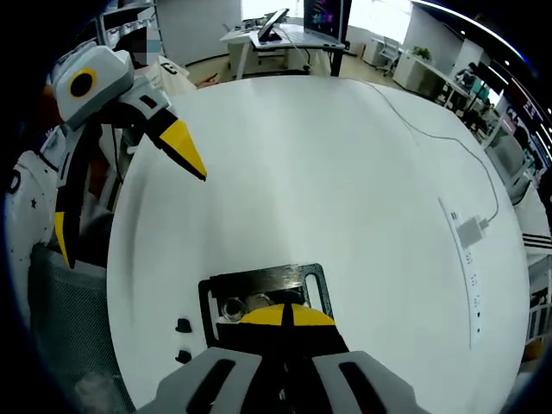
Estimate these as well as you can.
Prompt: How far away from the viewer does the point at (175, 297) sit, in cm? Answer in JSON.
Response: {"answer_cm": 17.1}

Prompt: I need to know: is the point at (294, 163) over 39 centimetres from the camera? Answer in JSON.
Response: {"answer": false}

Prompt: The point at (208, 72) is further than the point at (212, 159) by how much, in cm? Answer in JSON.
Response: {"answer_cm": 178.3}

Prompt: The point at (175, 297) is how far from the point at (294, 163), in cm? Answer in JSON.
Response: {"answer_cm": 23.7}

